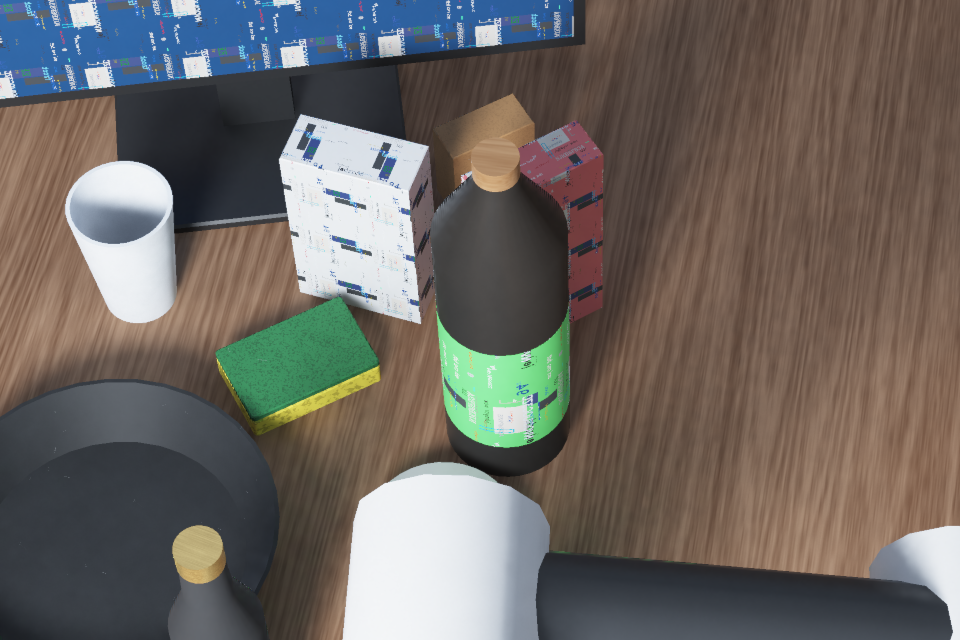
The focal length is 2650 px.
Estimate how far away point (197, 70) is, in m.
1.95
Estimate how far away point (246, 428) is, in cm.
188.5
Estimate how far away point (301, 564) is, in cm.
182.2
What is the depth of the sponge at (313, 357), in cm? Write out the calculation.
True span ≈ 10.3 cm
Edge pixels: (233, 394), (364, 335)
Span in the image = √((364 - 233)² + (394 - 335)²) = 144 px
Distance from the camera = focal length · true span / span in the image = 2650 · 10.3 / 144 = 189.5 cm
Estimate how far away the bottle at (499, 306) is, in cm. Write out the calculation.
True span ≈ 8.6 cm
Edge pixels: (436, 308), (568, 305)
Span in the image = √((568 - 436)² + (308 - 305)²) = 132 px
Distance from the camera = focal length · true span / span in the image = 2650 · 8.6 / 132 = 172.7 cm
